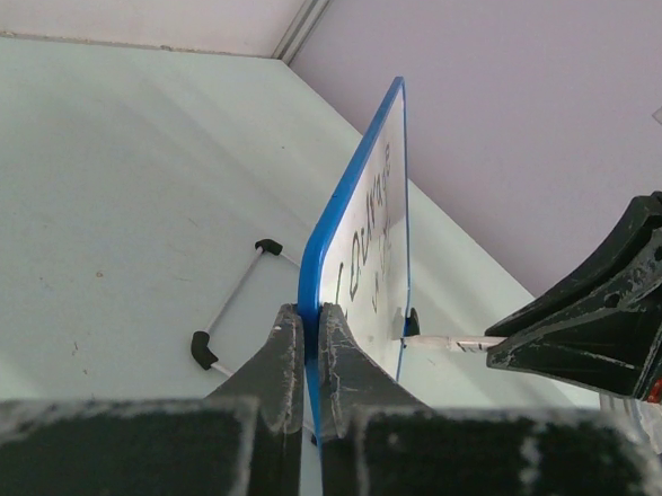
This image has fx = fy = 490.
the spot at pixel (12, 130) camera depth:
0.35 metres
distance the spot at pixel (181, 290) to the spot at pixel (620, 196):
0.65 metres
camera proximity the spot at pixel (249, 315) vs the spot at pixel (575, 308):
the spot at pixel (575, 308)
extra camera distance the spot at pixel (620, 196) compared to the spot at pixel (267, 228):
0.25 metres
